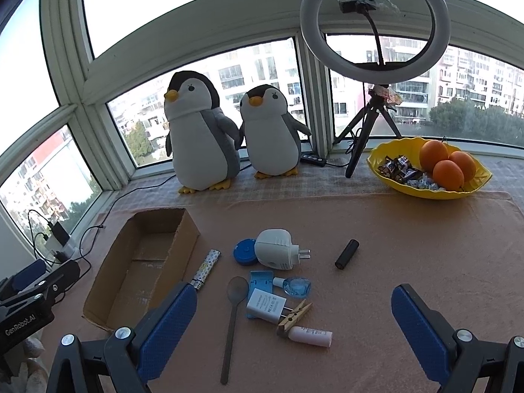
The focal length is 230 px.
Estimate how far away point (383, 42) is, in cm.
39.4
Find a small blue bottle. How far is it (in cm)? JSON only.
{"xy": [297, 287], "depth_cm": 31.9}
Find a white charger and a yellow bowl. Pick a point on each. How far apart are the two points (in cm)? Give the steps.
White charger: at (276, 252), depth ≈ 32.9 cm
Yellow bowl: at (407, 146), depth ≈ 50.2 cm
Gap across the image ≈ 37.8 cm
Depth gap = 50.2 − 32.9 = 17.3 cm
Straight-line distance = √(gap across the image² + depth gap²) = √(37.8² + 17.3²) = 41.6 cm
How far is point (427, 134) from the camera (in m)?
0.55
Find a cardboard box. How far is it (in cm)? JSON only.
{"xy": [146, 258], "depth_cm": 40.4}
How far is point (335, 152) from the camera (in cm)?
58.1
